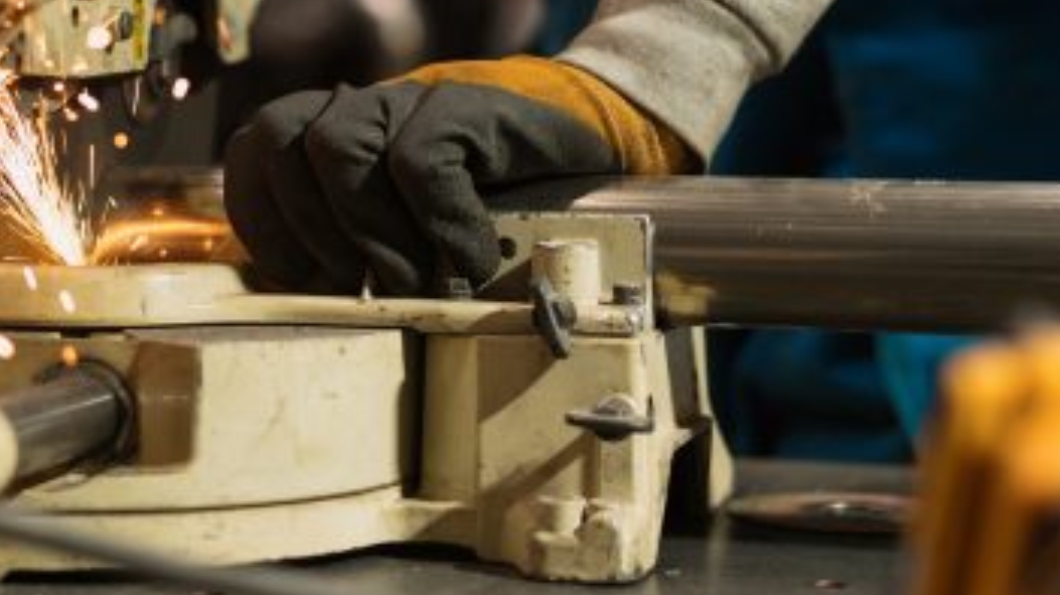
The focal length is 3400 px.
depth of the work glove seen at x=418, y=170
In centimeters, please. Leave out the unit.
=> 123.4
